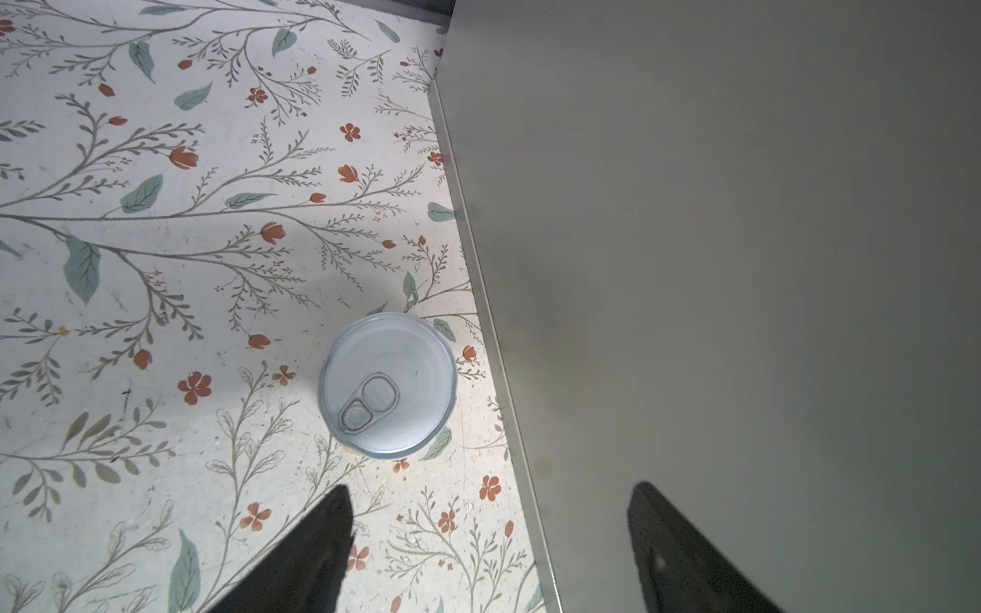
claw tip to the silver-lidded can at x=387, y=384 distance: 4.4 inches
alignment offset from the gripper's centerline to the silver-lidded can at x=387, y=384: left 2.2 inches and down 1.3 inches
